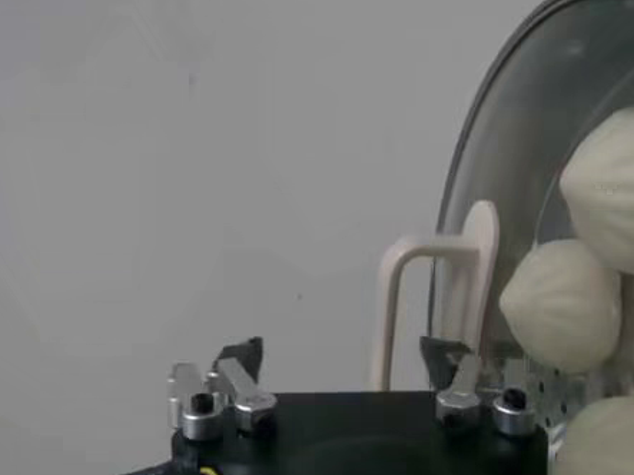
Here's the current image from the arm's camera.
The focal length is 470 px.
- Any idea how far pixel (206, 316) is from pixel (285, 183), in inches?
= 6.8
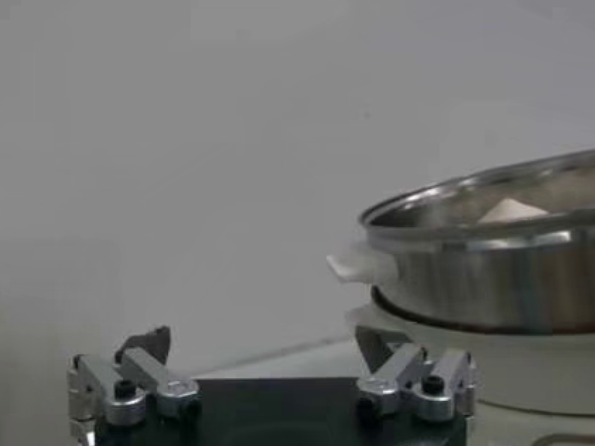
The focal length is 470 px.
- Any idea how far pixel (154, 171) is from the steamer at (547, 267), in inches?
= 21.3
